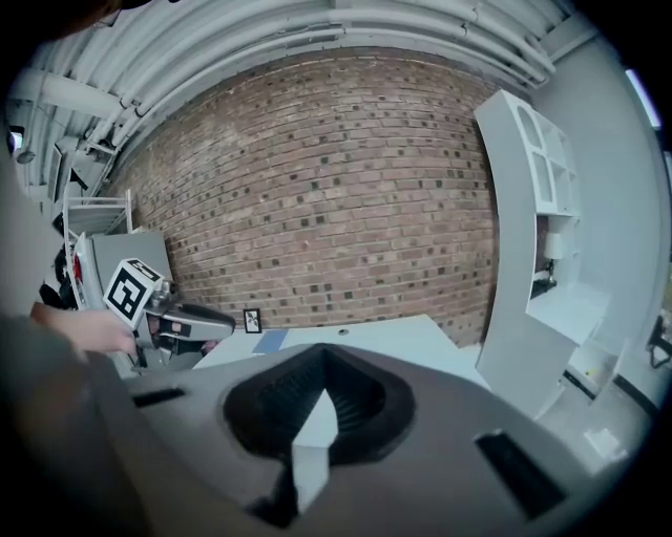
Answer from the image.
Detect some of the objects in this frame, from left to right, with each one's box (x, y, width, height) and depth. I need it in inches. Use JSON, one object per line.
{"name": "black picture frame", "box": [243, 308, 19, 26], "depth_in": 34.5}
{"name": "blue cloth", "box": [252, 329, 37, 26], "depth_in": 31.3}

